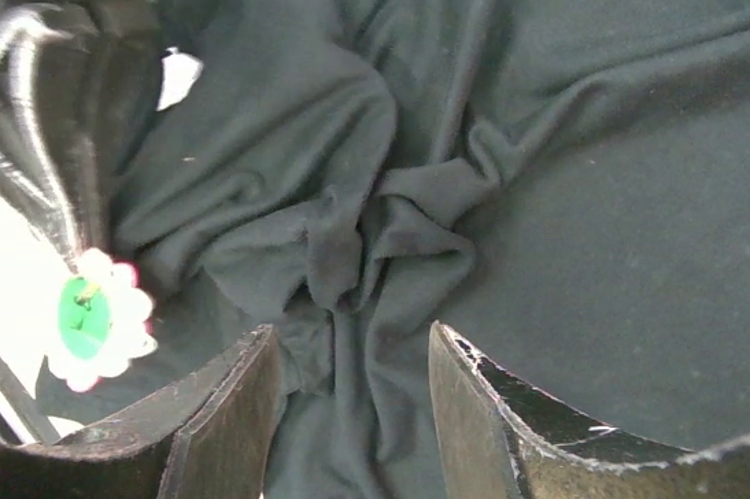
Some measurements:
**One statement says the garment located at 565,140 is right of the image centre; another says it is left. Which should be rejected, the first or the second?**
the second

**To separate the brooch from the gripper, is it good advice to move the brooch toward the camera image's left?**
yes

